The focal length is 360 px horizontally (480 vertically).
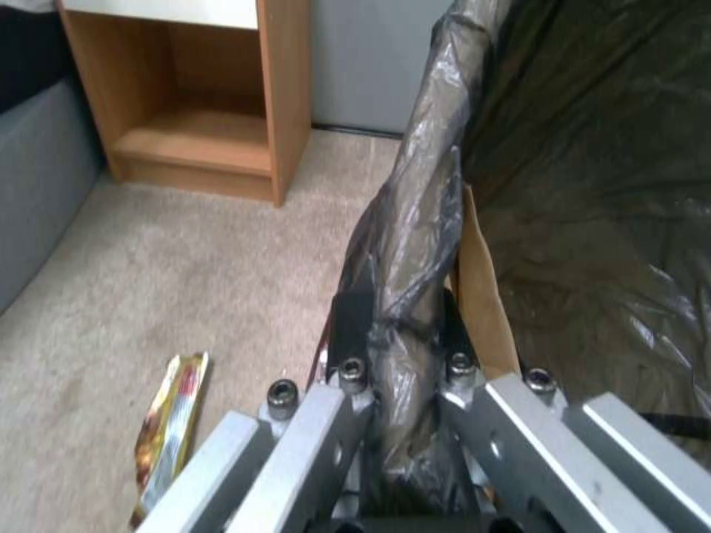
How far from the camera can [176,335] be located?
22.97 inches

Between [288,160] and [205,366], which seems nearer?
[205,366]

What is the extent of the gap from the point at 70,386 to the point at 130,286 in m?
0.160

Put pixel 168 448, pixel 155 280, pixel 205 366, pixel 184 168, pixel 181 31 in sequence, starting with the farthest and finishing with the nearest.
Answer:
pixel 181 31
pixel 184 168
pixel 155 280
pixel 205 366
pixel 168 448

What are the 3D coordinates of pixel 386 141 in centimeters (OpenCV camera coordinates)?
(8.8, -27.0, 102.3)

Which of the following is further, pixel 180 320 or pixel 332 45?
pixel 332 45

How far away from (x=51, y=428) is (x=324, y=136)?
755mm

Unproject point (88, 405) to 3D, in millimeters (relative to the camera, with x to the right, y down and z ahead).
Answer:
(-369, 139, 502)

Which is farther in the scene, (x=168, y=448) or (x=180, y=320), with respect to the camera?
(x=180, y=320)

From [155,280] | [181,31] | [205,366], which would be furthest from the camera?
[181,31]

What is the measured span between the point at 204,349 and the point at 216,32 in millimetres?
662

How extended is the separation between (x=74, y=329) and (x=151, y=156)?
340 millimetres

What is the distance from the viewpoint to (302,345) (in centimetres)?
59.0

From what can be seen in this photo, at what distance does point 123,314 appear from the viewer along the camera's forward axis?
59.7 cm

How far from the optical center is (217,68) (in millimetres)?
973

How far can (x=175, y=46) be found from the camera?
0.953 metres

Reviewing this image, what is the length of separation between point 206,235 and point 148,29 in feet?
1.448

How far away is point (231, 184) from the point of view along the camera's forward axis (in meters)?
0.816

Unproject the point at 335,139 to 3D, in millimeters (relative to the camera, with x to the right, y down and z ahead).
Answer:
(-56, -270, 1005)

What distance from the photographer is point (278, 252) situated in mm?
722

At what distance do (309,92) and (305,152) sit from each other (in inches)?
4.71

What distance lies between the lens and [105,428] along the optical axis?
484 mm

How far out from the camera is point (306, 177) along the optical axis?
34.88 inches
